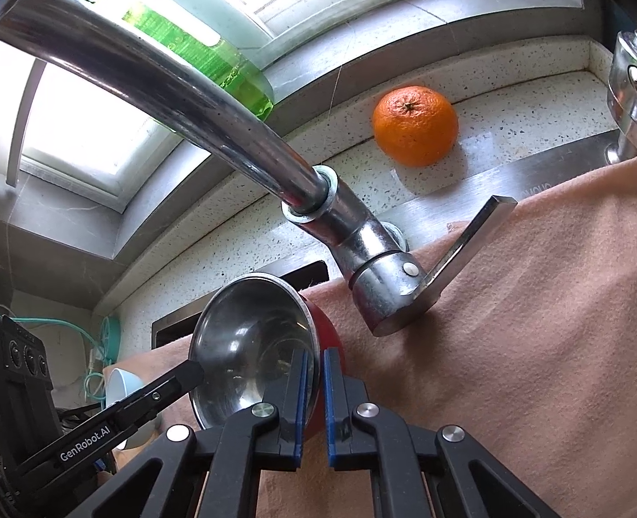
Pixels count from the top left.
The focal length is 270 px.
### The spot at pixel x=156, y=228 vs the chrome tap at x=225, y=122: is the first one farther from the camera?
Yes.

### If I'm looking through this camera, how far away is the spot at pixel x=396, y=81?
20.8 centimetres.

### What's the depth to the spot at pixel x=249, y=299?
17.7 centimetres.

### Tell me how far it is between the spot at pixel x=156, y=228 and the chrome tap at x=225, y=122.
34.2 centimetres.

